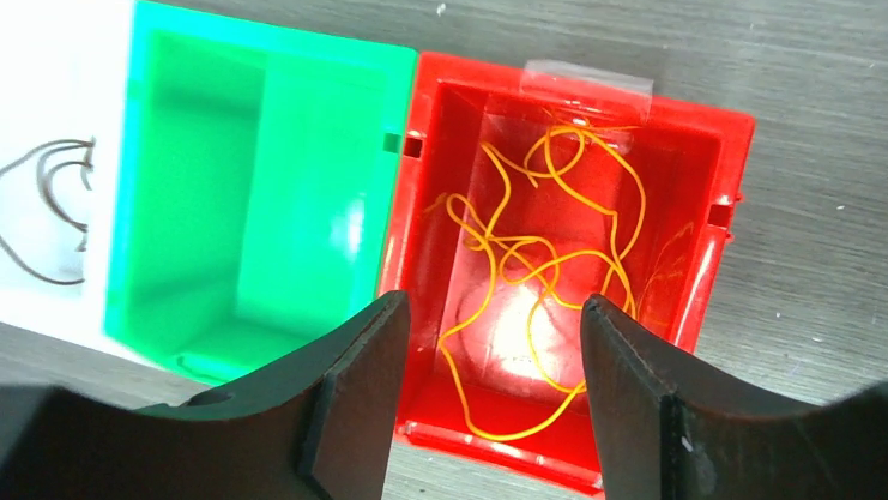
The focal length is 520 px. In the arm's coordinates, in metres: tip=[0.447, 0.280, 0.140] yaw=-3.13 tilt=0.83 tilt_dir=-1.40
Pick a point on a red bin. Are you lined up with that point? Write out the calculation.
Red bin: at (689, 204)
Where the gripper would land if it went straight down: (533, 262)
Gap right in the image ≈ 0.065 m
Gap up in the image ≈ 0.028 m
Image right, in the arm's axes = (cos(yaw), sin(yaw)) = (cos(-3.13), sin(-3.13)) = (-1.000, -0.012)
Image up, in the arm's axes = (-sin(yaw), cos(yaw)) = (0.012, -1.000)
Move = gap right · image right + gap up · image up = 0.065 · (-1.000, -0.012) + 0.028 · (0.012, -1.000) = (-0.065, -0.029) m
Goal = tip + move = (0.447, 0.280) + (-0.065, -0.029) = (0.382, 0.251) m
Distance to move = √((-0.065)² + (-0.029)²) = 0.071 m
Lined up (within 0.02 m)? 0.071 ≥ 0.02, so no
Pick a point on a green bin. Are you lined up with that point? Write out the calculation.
Green bin: at (270, 104)
Where the gripper would land if it went straight down: (533, 262)
Gap right in the image ≈ -0.143 m
Gap up in the image ≈ 0.084 m
Image right, in the arm's axes = (cos(yaw), sin(yaw)) = (cos(-3.13), sin(-3.13)) = (-1.000, -0.012)
Image up, in the arm's axes = (-sin(yaw), cos(yaw)) = (0.012, -1.000)
Move = gap right · image right + gap up · image up = -0.143 · (-1.000, -0.012) + 0.084 · (0.012, -1.000) = (0.144, -0.082) m
Goal = tip + move = (0.447, 0.280) + (0.144, -0.082) = (0.591, 0.198) m
Distance to move = √(0.144² + (-0.082)²) = 0.166 m
Lined up (within 0.02 m)? 0.166 ≥ 0.02, so no
